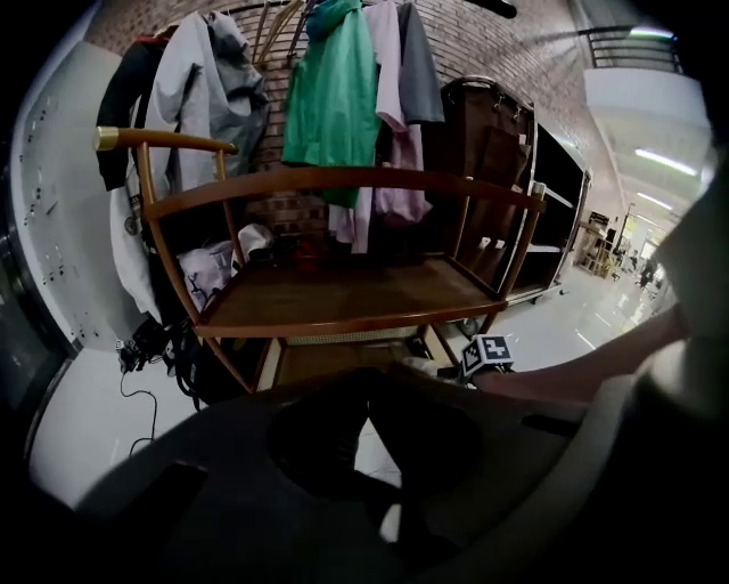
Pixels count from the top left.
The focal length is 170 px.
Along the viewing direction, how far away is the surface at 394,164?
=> roughly 488 mm
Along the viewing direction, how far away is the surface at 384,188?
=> roughly 521 mm
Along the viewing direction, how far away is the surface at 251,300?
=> roughly 340 mm
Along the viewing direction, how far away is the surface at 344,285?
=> roughly 402 mm
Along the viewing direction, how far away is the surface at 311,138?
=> roughly 385 mm
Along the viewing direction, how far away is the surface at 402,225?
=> roughly 574 mm
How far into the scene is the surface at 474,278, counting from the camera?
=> roughly 412 mm
